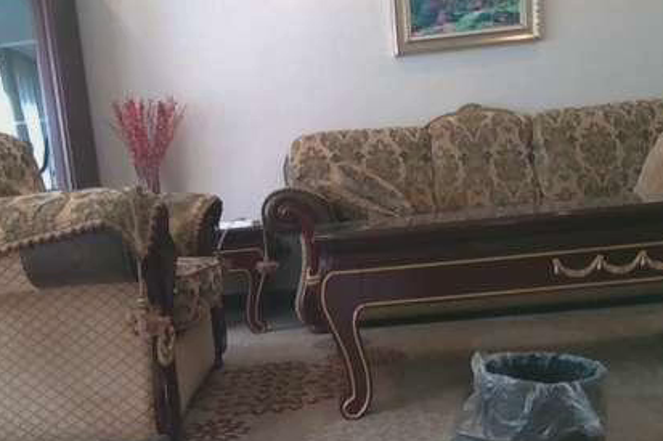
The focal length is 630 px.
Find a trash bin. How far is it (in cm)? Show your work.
Pixel: (535, 406)
Edge pixels: (461, 420), (604, 420)
Size in pixels = 604 − 461 = 143 px
Actual size ≈ 23.0 cm
Distance from the camera = focal length × actual size ÷ size in pixels = 630 × 23.0 ÷ 143 = 101.3 cm
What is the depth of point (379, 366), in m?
2.206
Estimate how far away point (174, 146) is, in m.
3.646
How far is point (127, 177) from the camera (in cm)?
359.1
